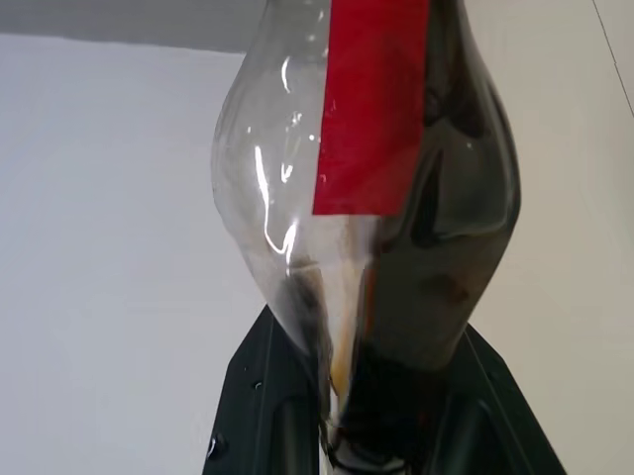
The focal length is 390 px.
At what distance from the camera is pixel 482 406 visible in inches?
2.53

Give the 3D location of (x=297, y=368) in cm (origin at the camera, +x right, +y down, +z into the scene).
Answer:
(-0.4, 2.2, 6.6)

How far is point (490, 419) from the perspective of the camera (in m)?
0.062

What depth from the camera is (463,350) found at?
73mm

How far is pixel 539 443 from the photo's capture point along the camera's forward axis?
0.058m

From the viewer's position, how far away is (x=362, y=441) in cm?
6.7

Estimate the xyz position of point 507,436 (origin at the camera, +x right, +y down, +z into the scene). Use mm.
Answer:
(28, 31, 59)

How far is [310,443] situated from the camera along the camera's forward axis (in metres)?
0.060

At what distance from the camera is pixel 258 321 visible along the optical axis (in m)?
0.077

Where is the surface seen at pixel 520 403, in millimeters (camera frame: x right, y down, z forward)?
(32, 28, 64)

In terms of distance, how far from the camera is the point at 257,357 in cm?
6.8

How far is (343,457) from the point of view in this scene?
0.068 metres
